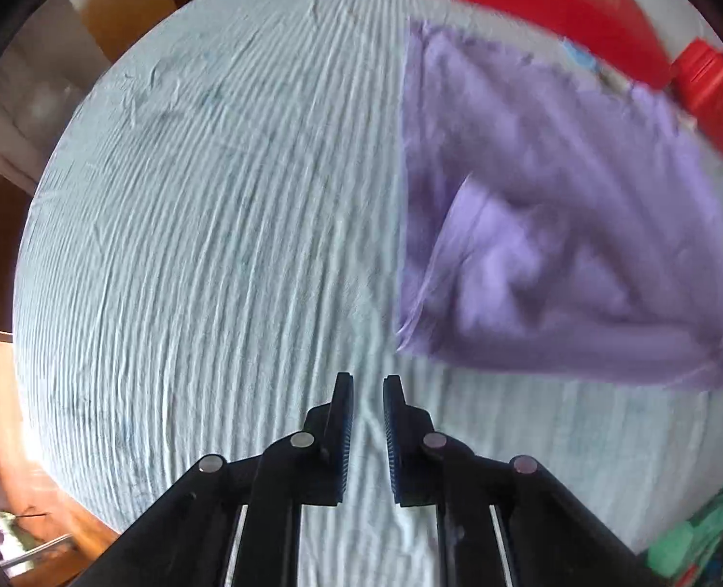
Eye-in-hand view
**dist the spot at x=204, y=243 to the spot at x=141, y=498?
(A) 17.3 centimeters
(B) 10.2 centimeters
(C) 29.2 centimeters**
A

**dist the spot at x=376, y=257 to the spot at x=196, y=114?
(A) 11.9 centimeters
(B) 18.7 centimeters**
B

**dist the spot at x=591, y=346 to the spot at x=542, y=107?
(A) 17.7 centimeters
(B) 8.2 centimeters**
A

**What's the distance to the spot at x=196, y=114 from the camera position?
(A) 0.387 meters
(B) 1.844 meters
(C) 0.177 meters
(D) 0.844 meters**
C

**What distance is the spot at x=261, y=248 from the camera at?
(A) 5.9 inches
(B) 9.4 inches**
A

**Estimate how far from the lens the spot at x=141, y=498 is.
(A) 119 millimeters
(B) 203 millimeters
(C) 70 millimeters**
A

